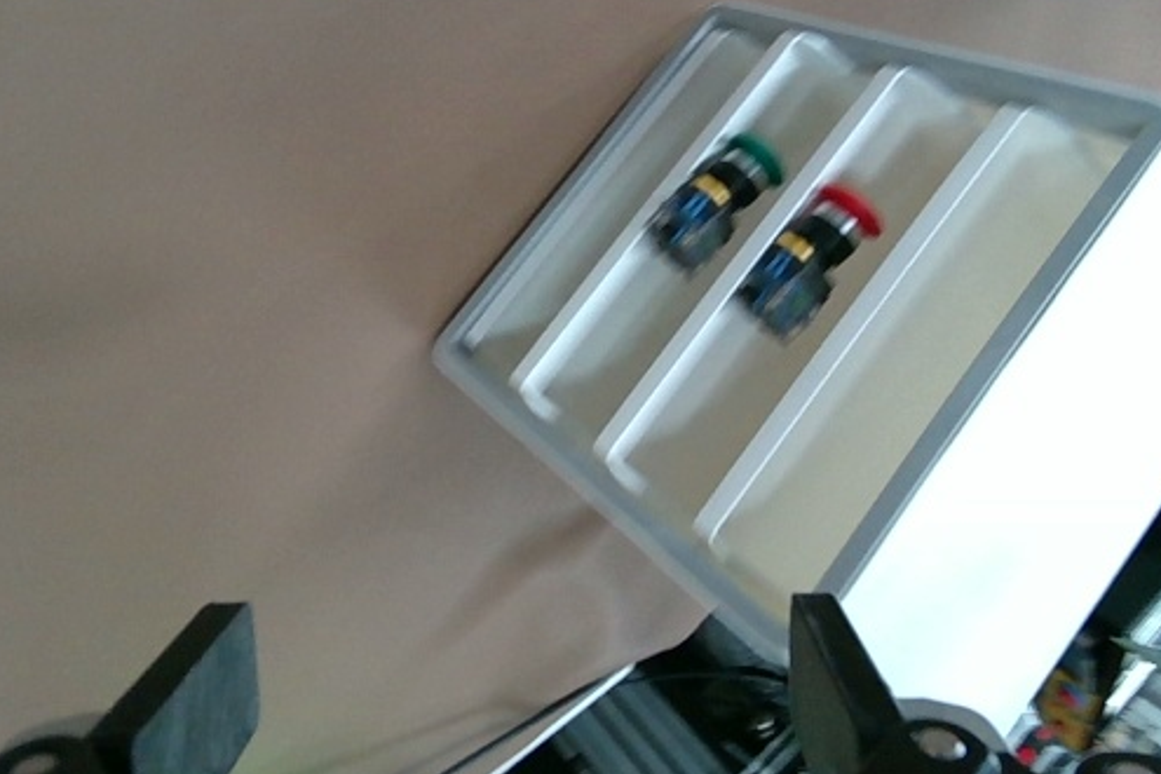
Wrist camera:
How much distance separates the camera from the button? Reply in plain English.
Maybe 448 millimetres.
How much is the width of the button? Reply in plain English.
I'd put it at 33 millimetres.
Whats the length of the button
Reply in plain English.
80 millimetres or so.
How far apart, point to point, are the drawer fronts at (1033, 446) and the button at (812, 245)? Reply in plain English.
Around 135 millimetres, point to point.
